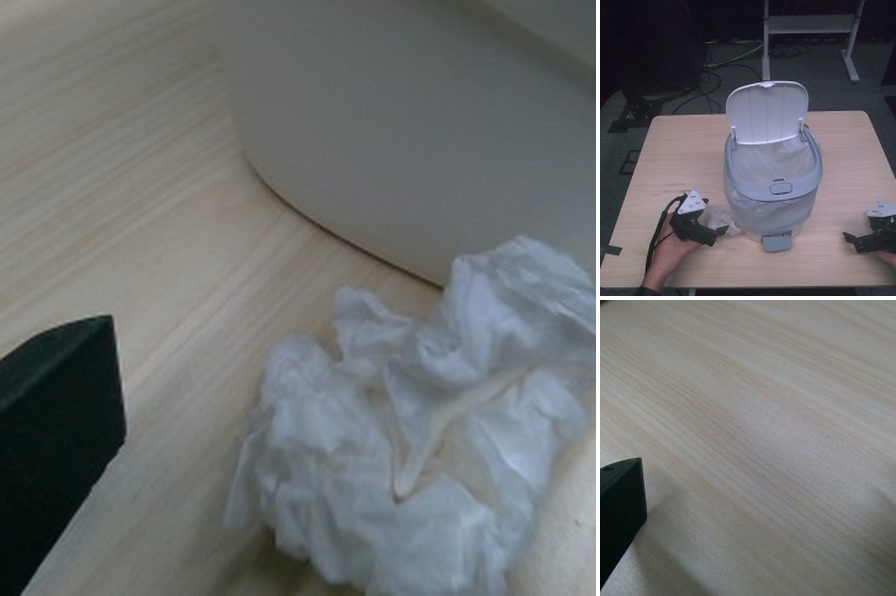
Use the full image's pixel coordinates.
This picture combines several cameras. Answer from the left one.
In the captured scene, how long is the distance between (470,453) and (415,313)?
0.06 metres

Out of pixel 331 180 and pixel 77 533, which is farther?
pixel 331 180

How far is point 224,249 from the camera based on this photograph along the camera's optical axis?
0.578 ft

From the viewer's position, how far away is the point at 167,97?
223 millimetres

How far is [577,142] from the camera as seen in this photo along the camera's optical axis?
4.29 inches

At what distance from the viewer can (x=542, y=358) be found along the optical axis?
0.11 metres

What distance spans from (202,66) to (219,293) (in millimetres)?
123

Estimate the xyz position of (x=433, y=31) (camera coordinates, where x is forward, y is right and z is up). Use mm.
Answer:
(109, 28, 55)

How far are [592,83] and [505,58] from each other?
0.057 ft

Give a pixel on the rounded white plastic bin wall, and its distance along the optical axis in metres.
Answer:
(503, 138), 0.117 metres

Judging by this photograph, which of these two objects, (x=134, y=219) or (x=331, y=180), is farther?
(x=134, y=219)

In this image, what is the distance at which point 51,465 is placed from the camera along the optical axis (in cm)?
6.9

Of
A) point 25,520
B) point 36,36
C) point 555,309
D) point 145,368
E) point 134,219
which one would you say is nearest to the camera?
point 25,520

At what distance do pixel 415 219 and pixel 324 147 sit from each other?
0.109 ft

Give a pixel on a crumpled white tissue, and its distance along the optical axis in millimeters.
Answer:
(431,448), 102 millimeters

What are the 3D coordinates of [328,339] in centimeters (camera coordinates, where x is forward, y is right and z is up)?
(15.6, 0.9, -1.2)

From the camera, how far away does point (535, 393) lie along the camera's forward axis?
0.11 m

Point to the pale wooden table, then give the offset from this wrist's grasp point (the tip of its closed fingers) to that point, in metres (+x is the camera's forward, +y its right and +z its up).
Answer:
(20, 160), offset (0.091, -0.118, 0.058)

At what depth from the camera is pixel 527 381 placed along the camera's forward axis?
10.9cm

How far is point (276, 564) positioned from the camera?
0.12 m
